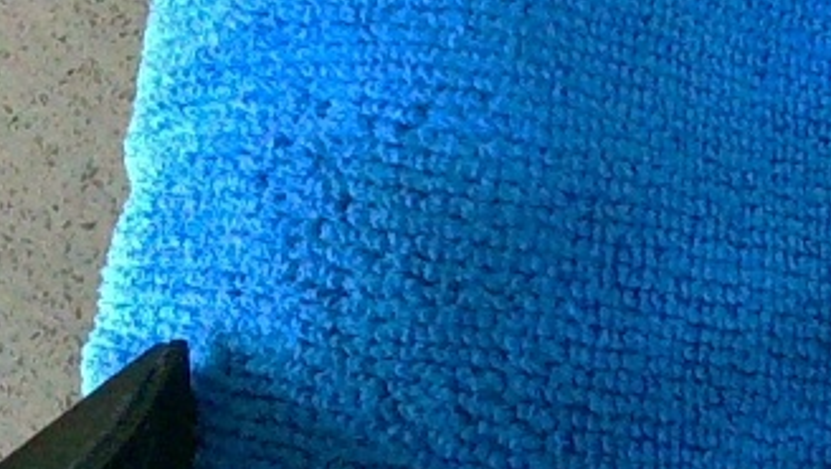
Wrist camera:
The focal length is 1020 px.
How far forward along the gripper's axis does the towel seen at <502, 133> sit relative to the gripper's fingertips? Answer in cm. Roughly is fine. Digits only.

1

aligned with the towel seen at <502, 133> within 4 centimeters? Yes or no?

yes

